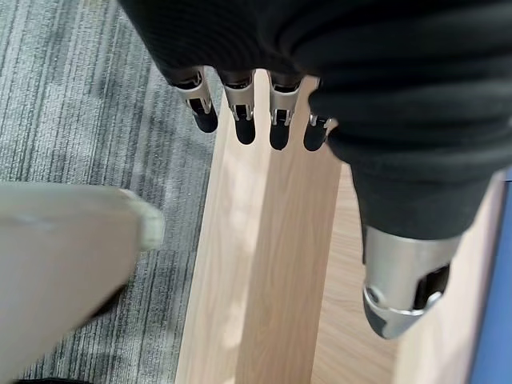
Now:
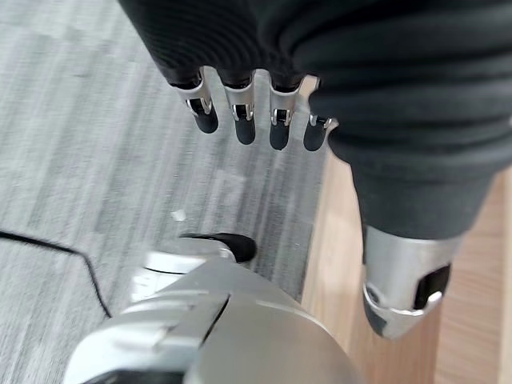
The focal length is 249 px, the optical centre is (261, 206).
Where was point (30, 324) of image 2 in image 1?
out of view
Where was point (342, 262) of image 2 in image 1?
[241, 211]
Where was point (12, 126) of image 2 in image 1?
out of view
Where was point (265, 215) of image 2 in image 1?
[140, 157]
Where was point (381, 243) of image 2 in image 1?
on the gripper
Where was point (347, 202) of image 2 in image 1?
hidden
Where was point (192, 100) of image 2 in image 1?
on the gripper
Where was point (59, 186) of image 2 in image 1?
out of view
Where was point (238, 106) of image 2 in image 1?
on the gripper
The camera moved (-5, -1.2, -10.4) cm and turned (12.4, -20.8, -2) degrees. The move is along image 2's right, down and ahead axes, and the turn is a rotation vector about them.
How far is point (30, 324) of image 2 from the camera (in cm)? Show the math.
Same point in image 1: out of view, so can't triangulate
Depth by eye: about 48.7 cm
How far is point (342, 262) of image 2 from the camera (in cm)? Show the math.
Same point in image 1: (241, 211)
Lens distortion: small
With the camera's turn undone = (241, 211) rotated by (-12.4, 20.8, 2) degrees = (333, 269)
Disparity in x = 333 - 342 = -9 px, too small to triangulate
Depth by eye: about 58.5 cm
